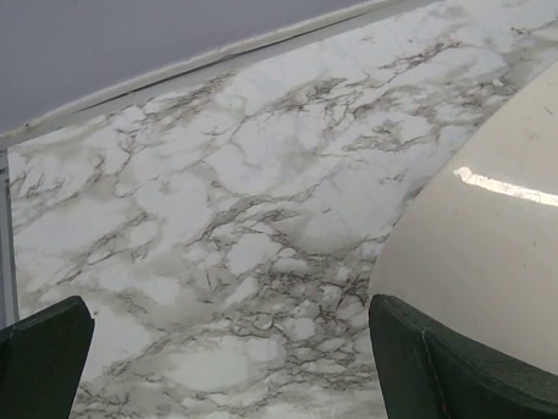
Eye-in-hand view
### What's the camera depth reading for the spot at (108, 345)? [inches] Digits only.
18.6

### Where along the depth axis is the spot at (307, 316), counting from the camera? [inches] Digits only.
18.3

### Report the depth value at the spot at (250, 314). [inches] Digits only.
18.6

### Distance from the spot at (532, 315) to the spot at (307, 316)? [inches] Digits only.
10.2

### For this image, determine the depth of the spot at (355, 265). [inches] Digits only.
19.0

